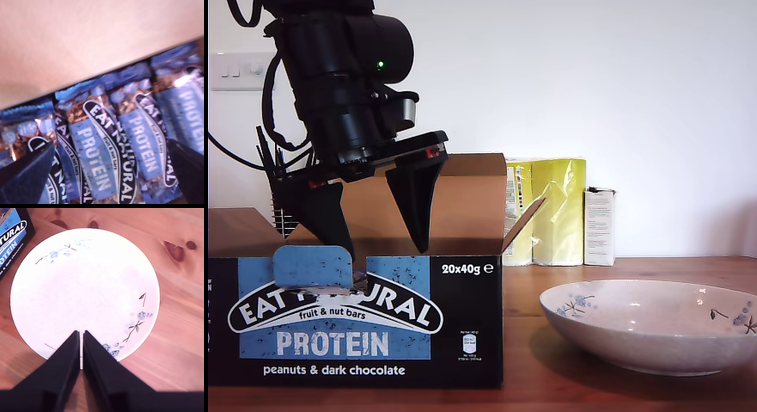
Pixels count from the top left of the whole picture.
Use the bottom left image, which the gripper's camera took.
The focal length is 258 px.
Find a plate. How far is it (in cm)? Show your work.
Pixel: (84, 288)
Edges: (10, 292), (160, 296)
Apparent span = sqrt((160 - 10)**2 + (296 - 292)**2) = 150 px
Actual span ~ 19.4 cm
Depth = focal length * actual span / apparent span = 258 * 19.4 / 150 = 33.4 cm
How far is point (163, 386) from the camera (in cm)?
32.0
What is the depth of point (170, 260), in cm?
38.2
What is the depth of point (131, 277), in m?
0.361
